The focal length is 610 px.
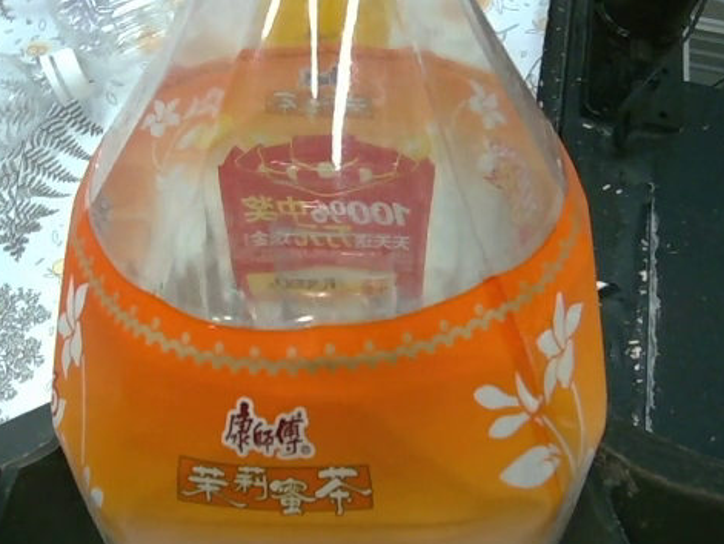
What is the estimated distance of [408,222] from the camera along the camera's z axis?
65mm

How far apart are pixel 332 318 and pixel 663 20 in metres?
0.462

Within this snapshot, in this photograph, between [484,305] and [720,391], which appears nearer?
[484,305]

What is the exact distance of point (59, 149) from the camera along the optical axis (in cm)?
39.2

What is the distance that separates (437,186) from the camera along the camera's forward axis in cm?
6.7

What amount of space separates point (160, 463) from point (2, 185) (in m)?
0.387

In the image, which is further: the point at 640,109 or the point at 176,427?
the point at 640,109

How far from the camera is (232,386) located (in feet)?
0.198

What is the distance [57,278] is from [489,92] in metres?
0.344

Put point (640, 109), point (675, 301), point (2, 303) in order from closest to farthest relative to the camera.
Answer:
point (2, 303) → point (675, 301) → point (640, 109)

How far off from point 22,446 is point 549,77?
1.449 feet

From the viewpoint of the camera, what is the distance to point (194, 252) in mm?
65

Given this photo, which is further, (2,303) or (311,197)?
(2,303)

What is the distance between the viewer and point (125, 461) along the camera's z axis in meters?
0.066

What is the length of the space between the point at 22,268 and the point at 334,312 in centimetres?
36.0

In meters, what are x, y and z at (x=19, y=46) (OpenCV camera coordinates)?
(-0.248, -0.163, 0.426)

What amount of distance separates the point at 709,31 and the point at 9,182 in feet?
1.704

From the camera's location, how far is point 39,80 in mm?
371

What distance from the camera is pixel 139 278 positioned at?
6.5 cm

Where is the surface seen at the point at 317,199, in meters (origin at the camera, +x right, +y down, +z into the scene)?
(-0.005, -0.008, 0.065)

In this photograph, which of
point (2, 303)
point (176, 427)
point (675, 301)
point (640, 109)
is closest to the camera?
point (176, 427)

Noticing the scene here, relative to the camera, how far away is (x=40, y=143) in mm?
394

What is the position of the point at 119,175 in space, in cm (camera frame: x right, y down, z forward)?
(-2.9, -1.2, 7.2)
